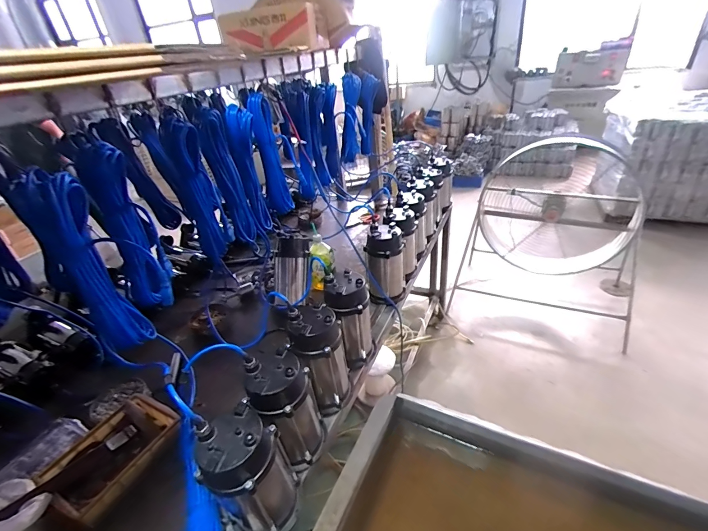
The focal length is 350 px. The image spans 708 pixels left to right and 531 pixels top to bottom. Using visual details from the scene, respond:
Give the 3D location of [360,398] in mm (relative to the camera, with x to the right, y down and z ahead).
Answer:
(34, 658, 1706)

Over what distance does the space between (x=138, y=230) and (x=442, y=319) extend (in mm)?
1805

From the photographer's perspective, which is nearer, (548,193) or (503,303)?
(548,193)

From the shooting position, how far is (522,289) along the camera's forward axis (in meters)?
2.589

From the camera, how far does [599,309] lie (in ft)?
6.705

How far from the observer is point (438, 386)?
6.009ft

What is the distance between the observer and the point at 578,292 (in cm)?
238.0

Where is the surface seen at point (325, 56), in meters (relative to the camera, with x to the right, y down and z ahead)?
(-0.102, -0.760, 1.254)

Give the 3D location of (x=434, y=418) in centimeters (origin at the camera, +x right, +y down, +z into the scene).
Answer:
(20.4, 39.0, 87.8)

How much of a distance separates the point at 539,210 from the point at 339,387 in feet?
5.588

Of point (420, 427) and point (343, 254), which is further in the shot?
point (343, 254)

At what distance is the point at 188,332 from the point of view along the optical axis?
3.813 ft

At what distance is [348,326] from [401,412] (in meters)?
0.261

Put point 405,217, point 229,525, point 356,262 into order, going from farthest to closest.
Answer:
point 356,262, point 405,217, point 229,525

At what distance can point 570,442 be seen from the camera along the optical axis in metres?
1.598

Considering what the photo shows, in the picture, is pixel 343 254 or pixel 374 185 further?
pixel 374 185

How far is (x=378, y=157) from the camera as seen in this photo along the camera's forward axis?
5.800 ft

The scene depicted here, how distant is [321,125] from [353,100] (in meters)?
0.257

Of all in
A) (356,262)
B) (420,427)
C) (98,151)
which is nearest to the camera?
(98,151)

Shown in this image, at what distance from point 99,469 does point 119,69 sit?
80.2 cm

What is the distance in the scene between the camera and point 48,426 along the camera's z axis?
0.841 m

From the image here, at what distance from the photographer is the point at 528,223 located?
6.731 feet

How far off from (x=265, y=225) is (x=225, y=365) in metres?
0.441
